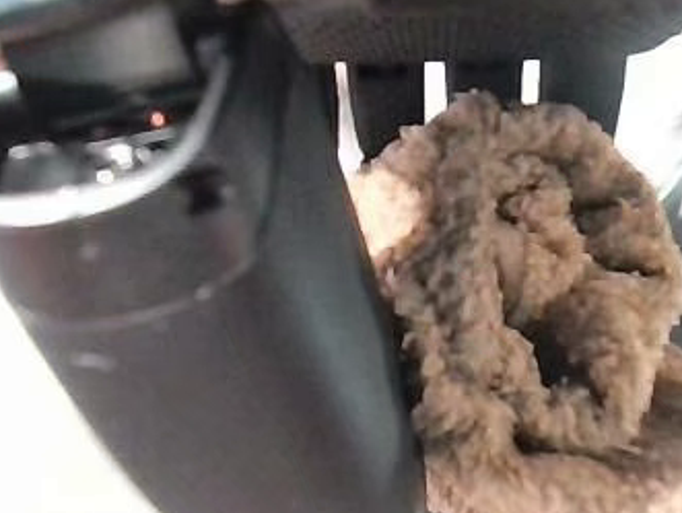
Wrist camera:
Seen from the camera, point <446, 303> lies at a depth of 70mm.
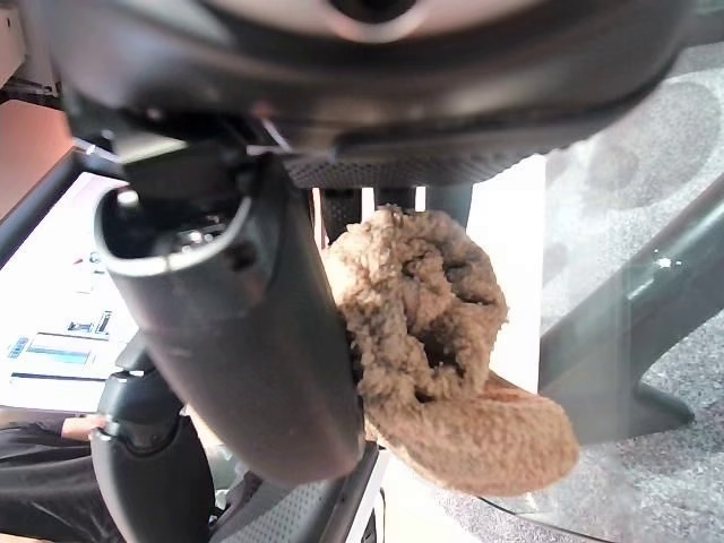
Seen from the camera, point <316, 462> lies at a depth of 78mm.
